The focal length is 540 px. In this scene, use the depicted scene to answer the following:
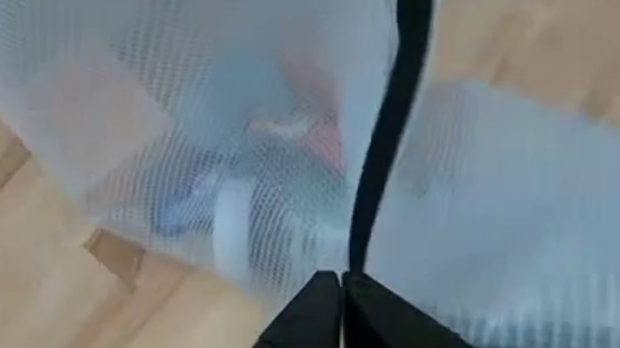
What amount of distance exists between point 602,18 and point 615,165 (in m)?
0.093

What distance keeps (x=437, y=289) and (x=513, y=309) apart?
38 mm

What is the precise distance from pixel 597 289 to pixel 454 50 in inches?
6.12

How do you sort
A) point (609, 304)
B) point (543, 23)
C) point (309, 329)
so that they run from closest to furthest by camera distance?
point (309, 329), point (609, 304), point (543, 23)

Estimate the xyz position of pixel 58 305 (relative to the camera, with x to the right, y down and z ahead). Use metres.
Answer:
(-0.144, 0.075, 0.297)

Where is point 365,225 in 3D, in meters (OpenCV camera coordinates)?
(0.030, 0.028, 0.290)

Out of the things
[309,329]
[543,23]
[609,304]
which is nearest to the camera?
[309,329]

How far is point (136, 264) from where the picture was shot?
30.1cm

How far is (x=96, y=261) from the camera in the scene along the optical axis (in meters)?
0.304

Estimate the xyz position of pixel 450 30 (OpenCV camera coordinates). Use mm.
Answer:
(85, -86, 331)

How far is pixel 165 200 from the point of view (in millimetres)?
289

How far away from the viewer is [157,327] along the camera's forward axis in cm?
28.7

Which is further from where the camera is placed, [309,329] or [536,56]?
[536,56]

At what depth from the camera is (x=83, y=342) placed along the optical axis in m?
0.288

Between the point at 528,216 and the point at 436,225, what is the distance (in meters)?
0.049

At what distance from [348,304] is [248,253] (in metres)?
0.194

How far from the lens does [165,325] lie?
28.7 centimetres

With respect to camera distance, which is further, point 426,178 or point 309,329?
point 426,178

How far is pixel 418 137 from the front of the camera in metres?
0.306

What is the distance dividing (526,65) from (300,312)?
281mm

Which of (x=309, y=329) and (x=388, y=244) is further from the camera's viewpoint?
(x=388, y=244)

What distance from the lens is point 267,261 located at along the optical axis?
27.8 cm

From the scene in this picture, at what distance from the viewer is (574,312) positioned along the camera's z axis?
266 mm
